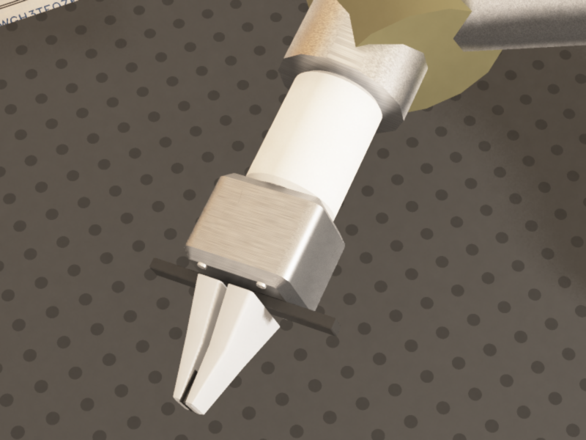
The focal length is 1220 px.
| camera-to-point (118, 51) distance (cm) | 83.2 |
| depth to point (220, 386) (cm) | 59.2 |
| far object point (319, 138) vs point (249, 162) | point (249, 162) |
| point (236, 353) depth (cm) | 59.1 |
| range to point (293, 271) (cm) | 58.1 |
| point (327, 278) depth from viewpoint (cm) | 61.8 |
